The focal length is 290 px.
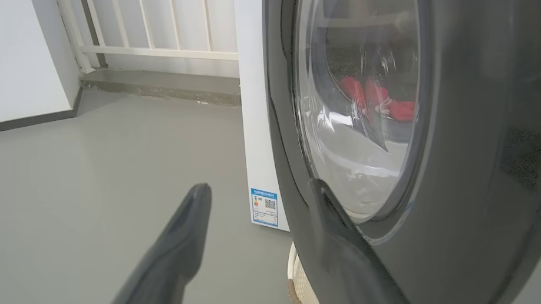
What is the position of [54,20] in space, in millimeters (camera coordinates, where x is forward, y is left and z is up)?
(1216, 968, 590)

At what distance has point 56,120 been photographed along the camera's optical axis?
132.8cm

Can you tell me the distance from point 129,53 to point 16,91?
49.5cm

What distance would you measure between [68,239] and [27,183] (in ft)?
1.228

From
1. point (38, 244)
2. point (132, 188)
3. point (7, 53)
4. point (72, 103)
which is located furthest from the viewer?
point (72, 103)

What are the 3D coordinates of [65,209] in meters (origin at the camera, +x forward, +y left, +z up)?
(0.810, 0.587, -0.165)

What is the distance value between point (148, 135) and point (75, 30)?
27.00 inches

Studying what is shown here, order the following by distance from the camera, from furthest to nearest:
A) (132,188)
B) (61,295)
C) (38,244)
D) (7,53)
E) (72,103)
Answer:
(72,103) > (7,53) > (132,188) > (38,244) > (61,295)

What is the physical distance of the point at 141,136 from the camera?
1.170 metres

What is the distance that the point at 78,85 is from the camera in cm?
136.6

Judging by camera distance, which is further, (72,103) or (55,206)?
(72,103)

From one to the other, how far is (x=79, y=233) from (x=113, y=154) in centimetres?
39.7

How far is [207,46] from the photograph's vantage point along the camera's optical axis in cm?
122.1

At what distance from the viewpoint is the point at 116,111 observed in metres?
1.376

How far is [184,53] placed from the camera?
1261 mm

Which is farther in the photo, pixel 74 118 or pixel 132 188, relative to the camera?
pixel 74 118

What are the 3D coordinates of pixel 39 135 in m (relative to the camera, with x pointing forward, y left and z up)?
(1.213, 1.005, 0.069)

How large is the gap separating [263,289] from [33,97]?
1.290 meters

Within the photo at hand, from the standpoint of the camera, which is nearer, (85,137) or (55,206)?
(55,206)

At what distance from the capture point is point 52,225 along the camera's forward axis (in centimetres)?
75.9

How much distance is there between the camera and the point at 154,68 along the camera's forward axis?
1432 mm

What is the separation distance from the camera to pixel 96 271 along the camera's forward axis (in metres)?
0.634

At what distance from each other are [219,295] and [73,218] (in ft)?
1.589
